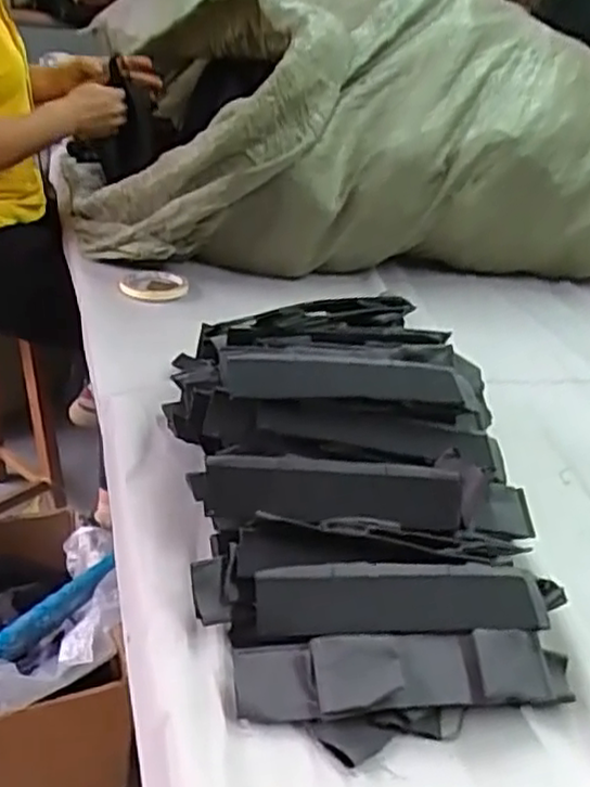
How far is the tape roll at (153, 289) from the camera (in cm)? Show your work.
Edge pixels: (118, 286), (189, 286)
Physical span ≈ 9.4 cm
Apparent span = 189 - 118 = 71 px
Focal length ≈ 760 px
Depth = focal length × physical span / apparent span = 760 × 9.4 / 71 = 100.6 cm
